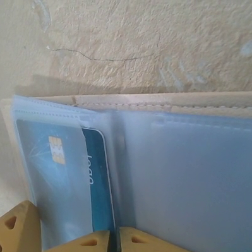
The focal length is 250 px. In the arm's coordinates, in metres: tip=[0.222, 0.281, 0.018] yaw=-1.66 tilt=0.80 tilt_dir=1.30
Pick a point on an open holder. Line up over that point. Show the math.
Open holder: pixel (197, 101)
Going straight down, the gripper lands at: (123, 234)
Error right in the image ~ 0.024 m
Error up in the image ~ 0.053 m
Image right, in the arm's axes = (cos(yaw), sin(yaw)) = (cos(-1.66), sin(-1.66)) = (-0.089, -0.996)
Image up, in the arm's axes = (-sin(yaw), cos(yaw)) = (0.996, -0.089)
Move = error right * image right + error up * image up = 0.024 * (-0.089, -0.996) + 0.053 * (0.996, -0.089) = (0.051, -0.029) m
New position = tip + move = (0.222, 0.281) + (0.051, -0.029) = (0.273, 0.252) m
Length of the move = sqrt(0.051**2 + (-0.029)**2) = 0.059 m
Already lined up (within 0.02 m)? 0.059 >= 0.02, so no
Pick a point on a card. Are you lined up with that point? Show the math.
Card: pixel (97, 183)
Going straight down, the gripper lands at: (123, 234)
Error right in the image ~ -0.005 m
Error up in the image ~ 0.023 m
Image right, in the arm's axes = (cos(yaw), sin(yaw)) = (cos(-1.66), sin(-1.66)) = (-0.089, -0.996)
Image up, in the arm's axes = (-sin(yaw), cos(yaw)) = (0.996, -0.089)
Move = error right * image right + error up * image up = -0.005 * (-0.089, -0.996) + 0.023 * (0.996, -0.089) = (0.023, 0.003) m
New position = tip + move = (0.222, 0.281) + (0.023, 0.003) = (0.245, 0.284) m
Length of the move = sqrt(0.023**2 + 0.003**2) = 0.023 m
Lined up (within 0.02 m)? 0.023 >= 0.02, so no
